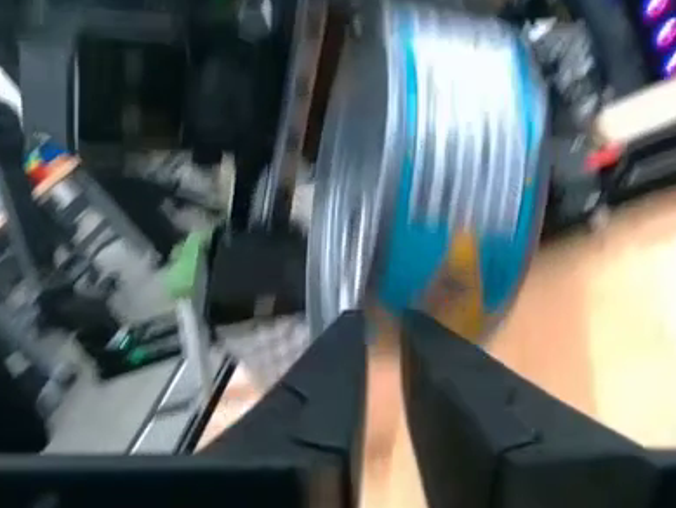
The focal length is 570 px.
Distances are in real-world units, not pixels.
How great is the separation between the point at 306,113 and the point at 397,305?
0.290 feet

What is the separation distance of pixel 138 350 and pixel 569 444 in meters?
0.797

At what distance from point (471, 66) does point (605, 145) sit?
447 millimetres

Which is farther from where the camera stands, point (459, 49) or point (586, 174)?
point (586, 174)

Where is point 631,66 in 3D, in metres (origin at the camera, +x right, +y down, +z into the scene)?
(1.094, -0.697, 2.082)

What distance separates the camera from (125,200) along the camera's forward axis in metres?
0.597

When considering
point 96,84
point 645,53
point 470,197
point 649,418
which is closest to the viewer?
point 470,197

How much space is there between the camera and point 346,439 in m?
0.062

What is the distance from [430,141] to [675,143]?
1.440 feet

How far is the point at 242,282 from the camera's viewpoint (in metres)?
0.187

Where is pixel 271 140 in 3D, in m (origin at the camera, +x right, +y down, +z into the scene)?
(-0.022, -0.038, 0.188)

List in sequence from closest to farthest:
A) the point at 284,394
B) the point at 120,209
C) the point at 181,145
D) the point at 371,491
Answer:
the point at 284,394 < the point at 181,145 < the point at 371,491 < the point at 120,209

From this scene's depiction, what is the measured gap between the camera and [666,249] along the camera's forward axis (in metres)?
0.402

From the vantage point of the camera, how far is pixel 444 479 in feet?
0.267

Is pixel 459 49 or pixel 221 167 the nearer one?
pixel 459 49

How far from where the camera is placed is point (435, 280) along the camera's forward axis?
11.9 cm

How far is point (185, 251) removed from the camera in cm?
50.1

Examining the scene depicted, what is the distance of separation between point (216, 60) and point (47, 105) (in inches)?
2.05

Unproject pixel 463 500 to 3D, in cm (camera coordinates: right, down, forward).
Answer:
(1.6, 3.1, 7.3)

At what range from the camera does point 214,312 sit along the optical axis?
185 mm

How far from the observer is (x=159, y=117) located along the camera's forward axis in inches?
6.88

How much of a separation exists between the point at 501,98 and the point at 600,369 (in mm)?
287

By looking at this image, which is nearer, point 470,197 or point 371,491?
point 470,197
